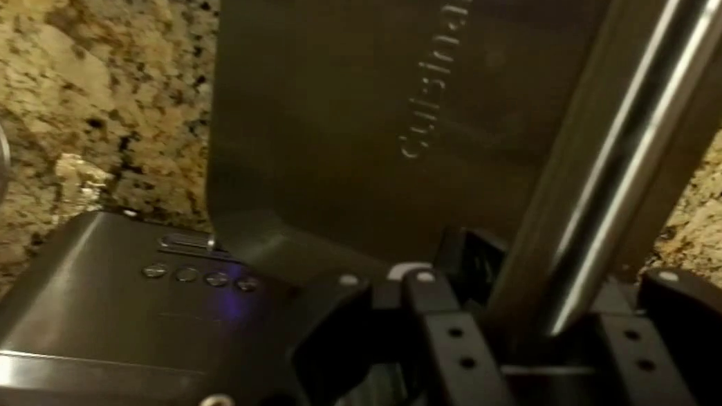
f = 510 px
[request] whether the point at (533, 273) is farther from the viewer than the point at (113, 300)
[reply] no
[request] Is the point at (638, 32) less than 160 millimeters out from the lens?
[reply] yes
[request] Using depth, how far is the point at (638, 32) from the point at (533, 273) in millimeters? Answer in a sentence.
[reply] The distance separating the point at (638, 32) and the point at (533, 273) is roughly 51 millimeters.
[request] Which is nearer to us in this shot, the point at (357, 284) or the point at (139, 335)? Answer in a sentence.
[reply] Out of the point at (357, 284) and the point at (139, 335), closest to the camera is the point at (357, 284).
